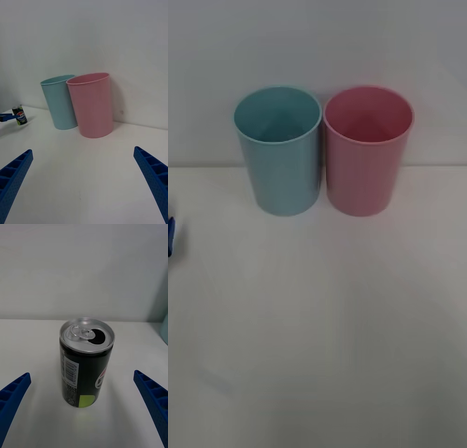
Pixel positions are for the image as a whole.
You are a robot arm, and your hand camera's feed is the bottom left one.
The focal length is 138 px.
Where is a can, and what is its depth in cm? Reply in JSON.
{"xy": [86, 364], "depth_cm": 11.8}
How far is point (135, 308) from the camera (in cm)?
33.8
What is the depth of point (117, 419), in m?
0.165
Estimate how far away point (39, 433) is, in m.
0.147
